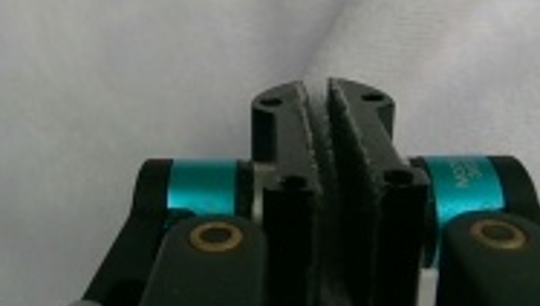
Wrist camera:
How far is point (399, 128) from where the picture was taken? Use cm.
13.8 centimeters

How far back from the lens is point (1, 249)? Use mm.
117 millimeters

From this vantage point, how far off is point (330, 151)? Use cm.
11.1 centimeters

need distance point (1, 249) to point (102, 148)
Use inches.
1.2 inches

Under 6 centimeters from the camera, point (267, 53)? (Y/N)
N

